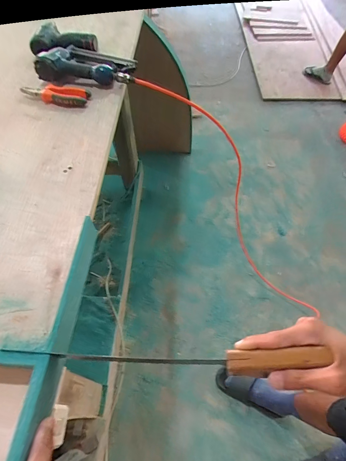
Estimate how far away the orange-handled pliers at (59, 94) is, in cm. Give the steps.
Edge pixels: (19, 89), (90, 97)
Physical size across the view: about 18.1 cm
Size in the image = sqrt((90 - 19)^2 + (97 - 89)^2) = 71 px
Focal length: about 270 px
Depth = focal length * physical size / size in the image = 270 * 18.1 / 71 = 68.8 cm
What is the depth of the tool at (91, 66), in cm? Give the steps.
Edge pixels: (33, 62), (135, 69)
Physical size across the view: about 28.2 cm
Size in the image = sqrt((135 - 33)^2 + (69 - 62)^2) = 102 px
Depth = focal length * physical size / size in the image = 270 * 28.2 / 102 = 74.6 cm
